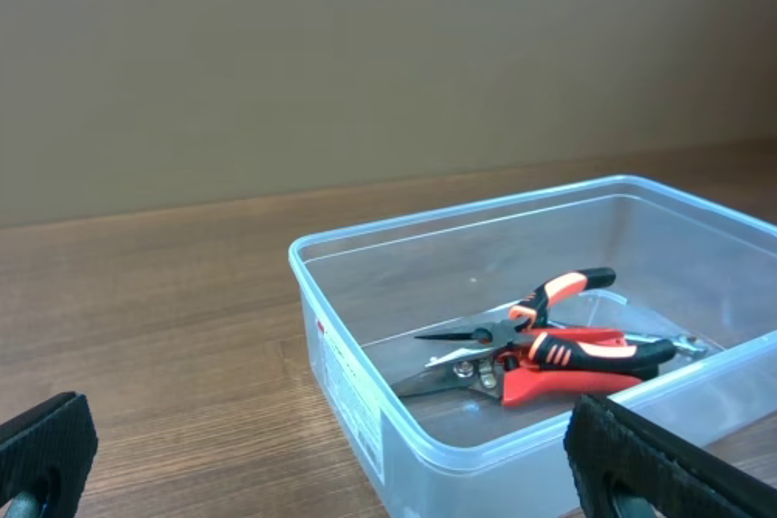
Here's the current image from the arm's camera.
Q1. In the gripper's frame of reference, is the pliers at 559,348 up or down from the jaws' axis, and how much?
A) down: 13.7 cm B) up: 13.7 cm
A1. A)

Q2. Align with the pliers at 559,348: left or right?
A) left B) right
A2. B)

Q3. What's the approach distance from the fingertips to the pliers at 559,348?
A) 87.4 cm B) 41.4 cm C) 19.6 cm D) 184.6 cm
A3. C)

